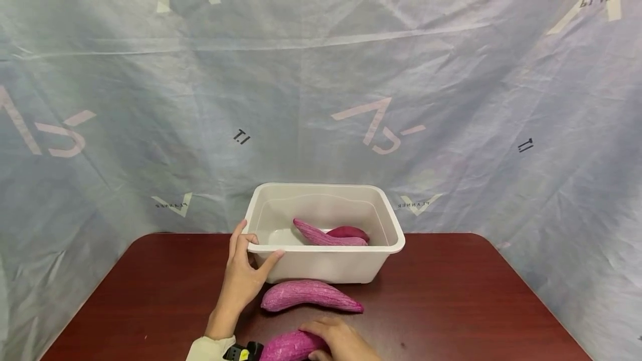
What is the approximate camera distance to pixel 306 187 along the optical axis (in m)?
0.595

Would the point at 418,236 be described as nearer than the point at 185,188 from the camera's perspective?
No

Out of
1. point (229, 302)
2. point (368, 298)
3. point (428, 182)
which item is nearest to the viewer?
point (229, 302)

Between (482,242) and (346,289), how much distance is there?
0.458m

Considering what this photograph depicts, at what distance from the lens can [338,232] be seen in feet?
2.083

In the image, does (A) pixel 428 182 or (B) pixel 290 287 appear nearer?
(B) pixel 290 287

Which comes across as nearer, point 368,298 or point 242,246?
point 242,246

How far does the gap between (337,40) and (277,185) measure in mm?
363

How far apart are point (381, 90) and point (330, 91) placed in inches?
3.67

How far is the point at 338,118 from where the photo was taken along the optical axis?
0.462 meters

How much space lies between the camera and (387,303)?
1.715 feet

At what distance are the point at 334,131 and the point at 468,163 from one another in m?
0.340

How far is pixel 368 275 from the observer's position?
53.8 cm

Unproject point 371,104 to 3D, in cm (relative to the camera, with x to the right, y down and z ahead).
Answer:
(9.8, -16.0, 44.9)

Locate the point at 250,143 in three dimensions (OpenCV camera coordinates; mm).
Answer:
(-153, -90, 521)

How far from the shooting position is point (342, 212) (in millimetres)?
660

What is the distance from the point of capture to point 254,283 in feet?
1.277

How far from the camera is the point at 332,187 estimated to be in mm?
600

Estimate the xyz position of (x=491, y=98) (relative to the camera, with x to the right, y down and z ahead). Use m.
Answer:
(0.339, -0.179, 0.470)

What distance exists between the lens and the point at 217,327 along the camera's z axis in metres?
0.351

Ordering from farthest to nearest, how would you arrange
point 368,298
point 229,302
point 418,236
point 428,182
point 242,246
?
1. point 418,236
2. point 428,182
3. point 368,298
4. point 242,246
5. point 229,302

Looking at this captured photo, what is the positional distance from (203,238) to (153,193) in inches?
7.47

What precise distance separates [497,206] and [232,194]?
0.700 meters
